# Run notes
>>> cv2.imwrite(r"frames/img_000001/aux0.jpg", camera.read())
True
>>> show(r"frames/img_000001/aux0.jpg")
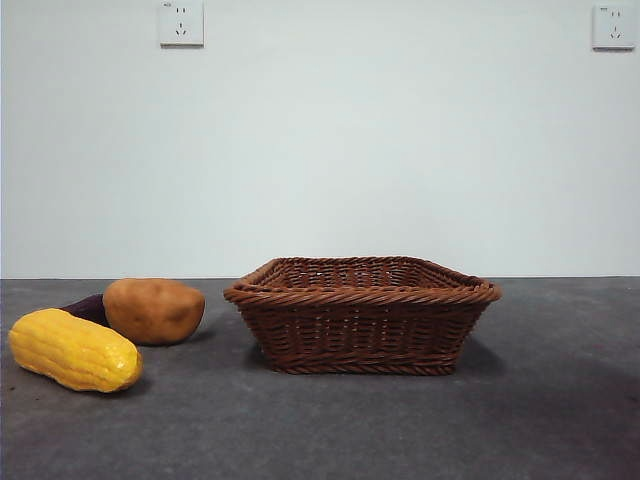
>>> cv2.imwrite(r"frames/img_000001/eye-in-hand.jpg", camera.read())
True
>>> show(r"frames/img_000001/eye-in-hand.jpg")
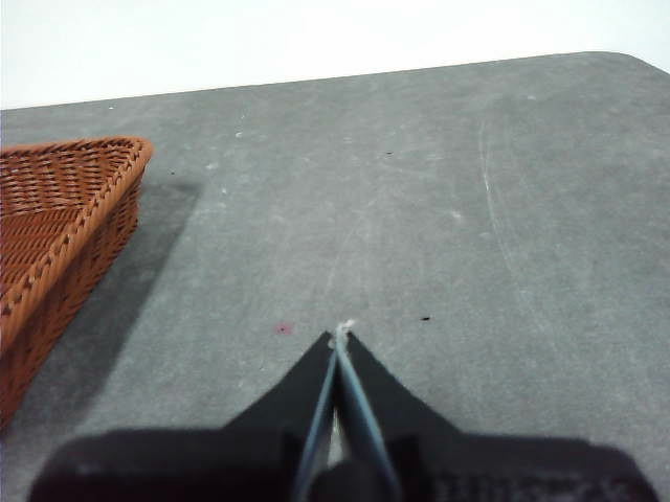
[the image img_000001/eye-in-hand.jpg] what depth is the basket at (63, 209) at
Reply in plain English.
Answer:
The camera is separated from the basket at (63, 209) by 41.9 centimeters.
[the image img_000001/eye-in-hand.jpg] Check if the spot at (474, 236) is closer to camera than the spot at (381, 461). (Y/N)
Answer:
N
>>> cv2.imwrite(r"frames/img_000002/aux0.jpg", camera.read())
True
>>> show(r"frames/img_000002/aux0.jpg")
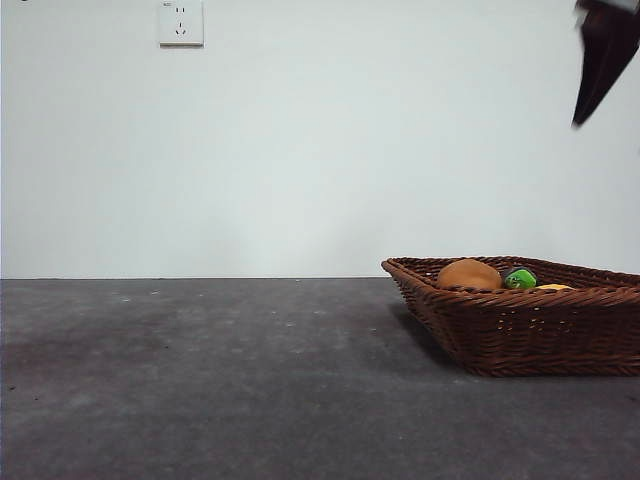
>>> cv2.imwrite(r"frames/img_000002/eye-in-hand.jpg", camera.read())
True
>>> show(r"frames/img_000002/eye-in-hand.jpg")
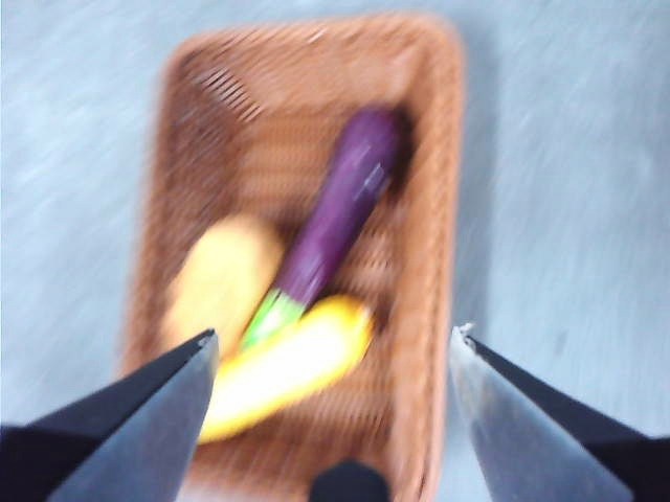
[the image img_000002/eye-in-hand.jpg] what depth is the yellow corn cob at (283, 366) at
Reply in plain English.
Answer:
In camera coordinates, the yellow corn cob at (283, 366) has a depth of 27.2 centimeters.
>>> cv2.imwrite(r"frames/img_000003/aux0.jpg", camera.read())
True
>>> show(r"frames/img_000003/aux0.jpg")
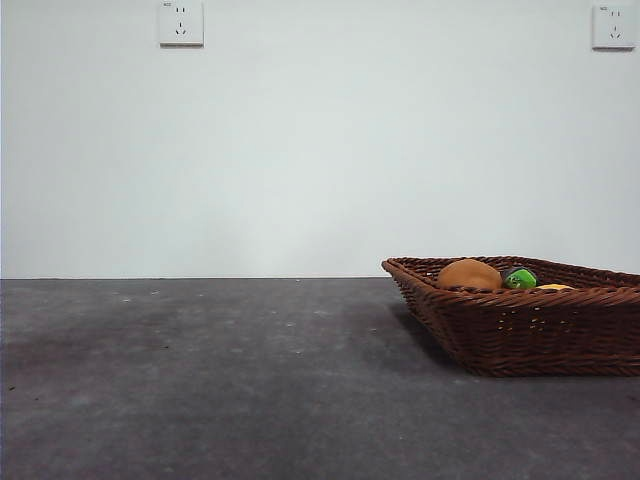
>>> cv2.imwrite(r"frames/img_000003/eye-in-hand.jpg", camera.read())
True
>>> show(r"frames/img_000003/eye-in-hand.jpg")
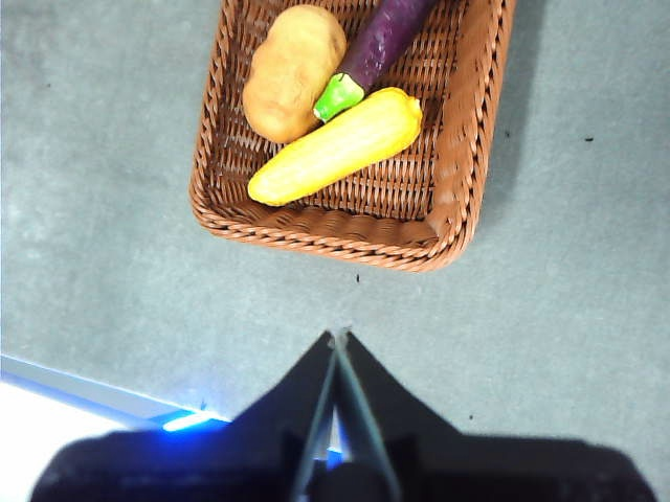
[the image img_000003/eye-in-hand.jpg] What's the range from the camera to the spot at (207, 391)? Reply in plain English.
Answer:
Seen from the camera, the spot at (207, 391) lies at a depth of 38.2 centimeters.
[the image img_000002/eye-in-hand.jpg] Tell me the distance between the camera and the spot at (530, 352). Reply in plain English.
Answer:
The distance from the camera to the spot at (530, 352) is 28.7 centimeters.
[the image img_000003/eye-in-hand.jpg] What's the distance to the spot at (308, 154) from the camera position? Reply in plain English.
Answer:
The camera is separated from the spot at (308, 154) by 31.7 centimeters.
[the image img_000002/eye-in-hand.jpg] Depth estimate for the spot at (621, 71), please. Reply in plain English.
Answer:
The range from the camera to the spot at (621, 71) is 29.7 centimeters.
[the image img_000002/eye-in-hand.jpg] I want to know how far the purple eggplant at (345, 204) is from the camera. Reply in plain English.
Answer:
The distance between the lens and the purple eggplant at (345, 204) is 27.1 centimeters.
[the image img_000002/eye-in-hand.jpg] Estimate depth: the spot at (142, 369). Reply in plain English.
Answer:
The spot at (142, 369) sits 10.0 centimeters from the camera.
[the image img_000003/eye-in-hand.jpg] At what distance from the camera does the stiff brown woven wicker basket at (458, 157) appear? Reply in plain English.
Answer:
The distance from the camera to the stiff brown woven wicker basket at (458, 157) is 29.7 centimeters.
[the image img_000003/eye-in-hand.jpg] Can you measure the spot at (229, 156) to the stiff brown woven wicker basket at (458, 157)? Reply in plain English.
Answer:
The actual distance between the spot at (229, 156) and the stiff brown woven wicker basket at (458, 157) is close to 16.1 centimeters.
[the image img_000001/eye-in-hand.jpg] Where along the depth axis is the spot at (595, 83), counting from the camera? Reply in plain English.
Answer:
Seen from the camera, the spot at (595, 83) lies at a depth of 58.8 centimeters.
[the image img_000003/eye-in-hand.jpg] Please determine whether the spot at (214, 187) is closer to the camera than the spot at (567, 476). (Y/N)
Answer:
N
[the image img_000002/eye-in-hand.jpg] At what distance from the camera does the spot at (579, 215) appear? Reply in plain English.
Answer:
The camera is separated from the spot at (579, 215) by 29.1 centimeters.
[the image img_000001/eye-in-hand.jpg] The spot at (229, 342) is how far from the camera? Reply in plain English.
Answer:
The spot at (229, 342) is at a depth of 28.7 centimeters.
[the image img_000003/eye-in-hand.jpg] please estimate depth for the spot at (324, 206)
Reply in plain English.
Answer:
Looking through the camera, the spot at (324, 206) is about 35.7 centimeters away.
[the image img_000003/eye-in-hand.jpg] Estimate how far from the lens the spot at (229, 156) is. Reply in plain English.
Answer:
The estimated depth of the spot at (229, 156) from the camera is 34.1 centimeters.
